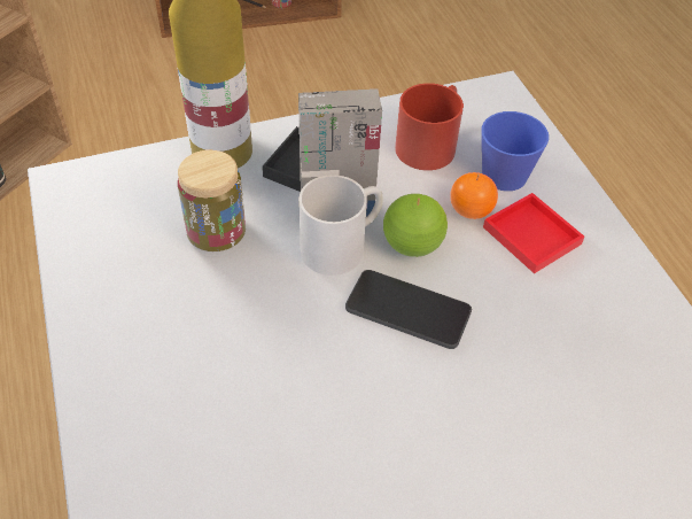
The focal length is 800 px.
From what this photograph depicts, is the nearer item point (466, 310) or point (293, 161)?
point (466, 310)

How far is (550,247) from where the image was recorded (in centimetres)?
104.9

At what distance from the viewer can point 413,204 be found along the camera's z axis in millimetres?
992

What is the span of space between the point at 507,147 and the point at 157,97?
1.472m

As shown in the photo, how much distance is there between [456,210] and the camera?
106.7 centimetres

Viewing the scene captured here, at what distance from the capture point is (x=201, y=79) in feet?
3.295

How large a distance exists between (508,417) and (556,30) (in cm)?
200.8

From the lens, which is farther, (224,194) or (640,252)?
(640,252)

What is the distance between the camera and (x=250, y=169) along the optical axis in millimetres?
1133

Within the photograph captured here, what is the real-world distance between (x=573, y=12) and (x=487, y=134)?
5.865 ft

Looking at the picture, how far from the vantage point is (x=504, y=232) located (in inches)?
41.89

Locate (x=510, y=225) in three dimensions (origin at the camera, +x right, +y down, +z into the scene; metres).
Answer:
(0.219, -0.045, 1.072)

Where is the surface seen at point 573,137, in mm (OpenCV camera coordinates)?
(643, -346, 2274)

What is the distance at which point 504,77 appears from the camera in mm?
1281

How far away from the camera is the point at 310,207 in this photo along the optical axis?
1.013 m

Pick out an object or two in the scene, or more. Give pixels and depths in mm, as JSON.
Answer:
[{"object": "cup", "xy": [512, 140], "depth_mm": 1132}, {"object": "tray", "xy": [533, 232], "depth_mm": 1065}, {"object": "jar", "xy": [211, 200], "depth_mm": 957}, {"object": "phone", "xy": [409, 309], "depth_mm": 973}]

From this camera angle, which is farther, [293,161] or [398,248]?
[293,161]

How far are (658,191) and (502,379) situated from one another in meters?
1.421
